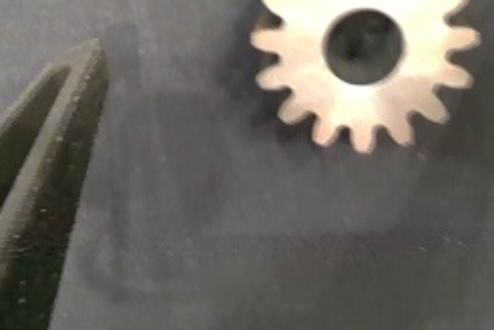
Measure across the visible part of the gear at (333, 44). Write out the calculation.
Physical size ≈ 4.6 cm
Edge pixels: (254, 44), (476, 44)
Size in pixels = 476 - 254 = 222 px
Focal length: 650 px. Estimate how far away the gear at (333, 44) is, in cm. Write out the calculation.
Depth = focal length · physical size / size in pixels = 650 · 4.6 / 222 = 13.5 cm
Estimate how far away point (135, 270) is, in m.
0.170
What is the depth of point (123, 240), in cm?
16.7
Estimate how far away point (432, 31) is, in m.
0.133
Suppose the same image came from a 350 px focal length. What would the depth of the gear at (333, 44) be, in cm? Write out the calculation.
Depth = focal length · physical size / size in pixels = 350 · 4.6 / 222 = 7.3 cm
